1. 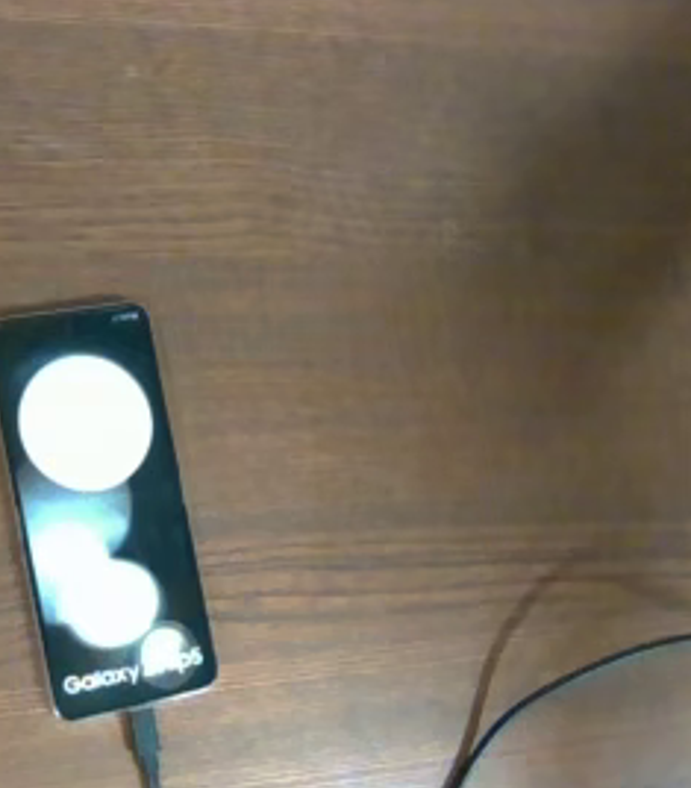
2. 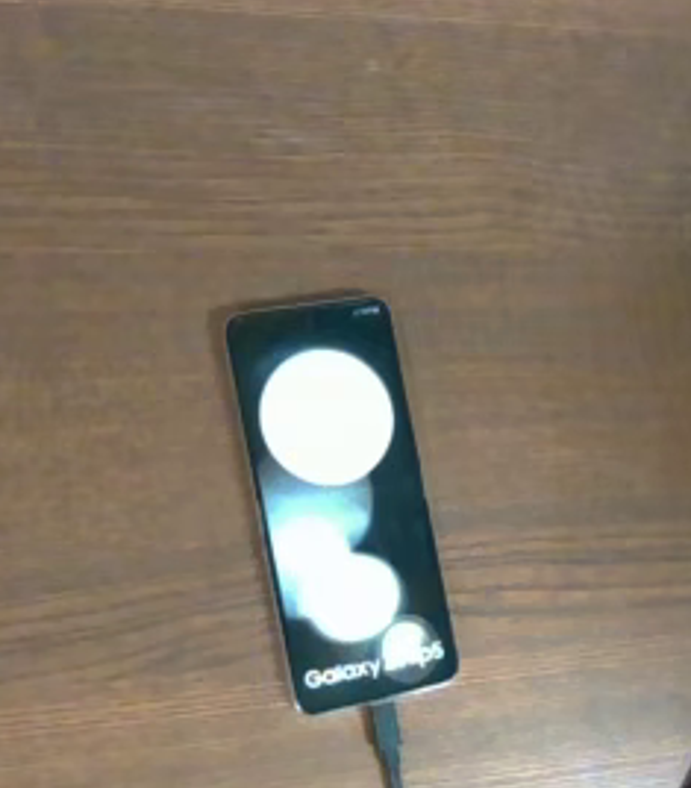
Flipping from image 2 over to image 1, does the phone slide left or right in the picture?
Left.
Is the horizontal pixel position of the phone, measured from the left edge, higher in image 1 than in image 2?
No.
